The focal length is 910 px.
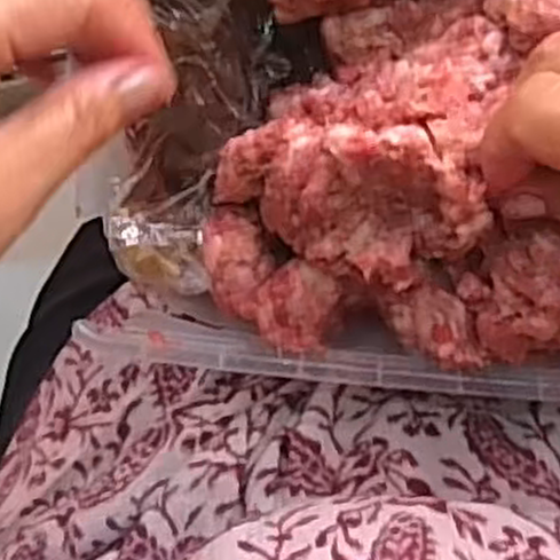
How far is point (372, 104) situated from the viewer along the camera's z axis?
0.954 feet

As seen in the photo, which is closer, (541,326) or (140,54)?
(140,54)

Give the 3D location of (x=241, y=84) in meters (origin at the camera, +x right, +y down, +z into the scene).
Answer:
(-0.014, -0.072, 0.328)

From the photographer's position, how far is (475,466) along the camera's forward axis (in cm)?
31.4

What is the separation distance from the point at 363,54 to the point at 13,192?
0.138m

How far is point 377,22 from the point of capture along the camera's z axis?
0.309 metres

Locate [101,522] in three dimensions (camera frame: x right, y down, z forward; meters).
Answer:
(-0.065, 0.089, 0.355)

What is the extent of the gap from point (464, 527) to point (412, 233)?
92mm

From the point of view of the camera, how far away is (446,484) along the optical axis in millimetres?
312

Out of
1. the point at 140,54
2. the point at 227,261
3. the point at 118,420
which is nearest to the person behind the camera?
the point at 140,54

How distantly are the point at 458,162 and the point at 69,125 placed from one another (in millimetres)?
113

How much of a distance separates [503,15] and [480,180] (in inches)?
2.25

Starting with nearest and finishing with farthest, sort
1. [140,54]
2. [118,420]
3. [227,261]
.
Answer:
1. [140,54]
2. [227,261]
3. [118,420]

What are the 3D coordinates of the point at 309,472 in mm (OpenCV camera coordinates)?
(11, 64, 316)

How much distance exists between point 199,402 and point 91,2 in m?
0.176

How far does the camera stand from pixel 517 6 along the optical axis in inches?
10.92

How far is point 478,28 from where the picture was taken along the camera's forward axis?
28.3cm

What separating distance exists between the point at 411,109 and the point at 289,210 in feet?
0.176

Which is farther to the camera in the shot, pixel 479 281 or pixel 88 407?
pixel 88 407

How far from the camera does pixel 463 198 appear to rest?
26.7 cm

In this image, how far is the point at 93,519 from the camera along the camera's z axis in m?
0.356

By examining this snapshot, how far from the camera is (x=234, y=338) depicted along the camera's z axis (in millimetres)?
321

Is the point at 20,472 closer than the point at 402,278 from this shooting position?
No
